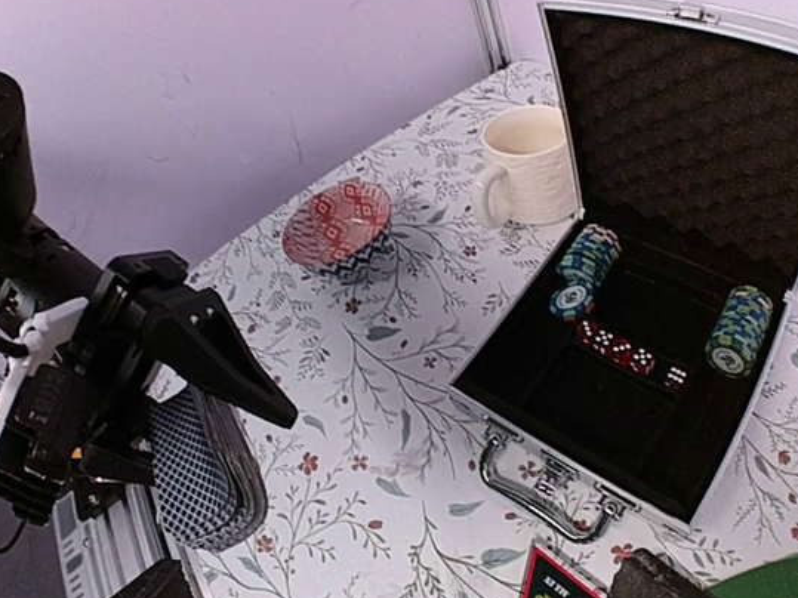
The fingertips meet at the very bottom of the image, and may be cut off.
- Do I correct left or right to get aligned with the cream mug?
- The cream mug? right.
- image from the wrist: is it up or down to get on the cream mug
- Go up to aim at the cream mug.
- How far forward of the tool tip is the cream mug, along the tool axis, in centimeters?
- Close to 39.2 cm.
